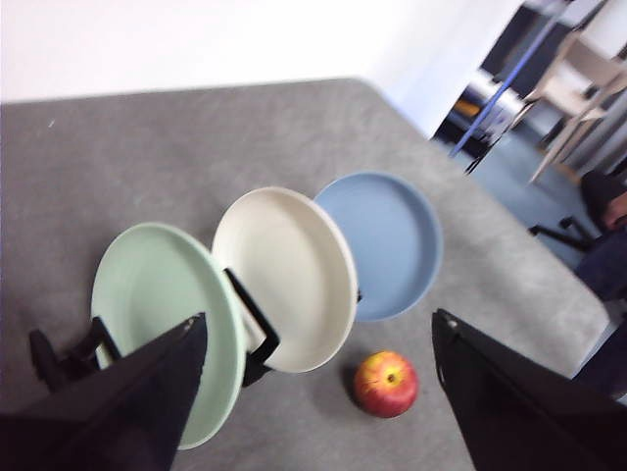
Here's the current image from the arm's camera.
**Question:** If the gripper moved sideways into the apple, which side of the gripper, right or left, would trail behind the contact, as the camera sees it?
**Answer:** left

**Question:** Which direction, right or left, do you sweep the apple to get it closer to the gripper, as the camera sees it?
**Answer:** left

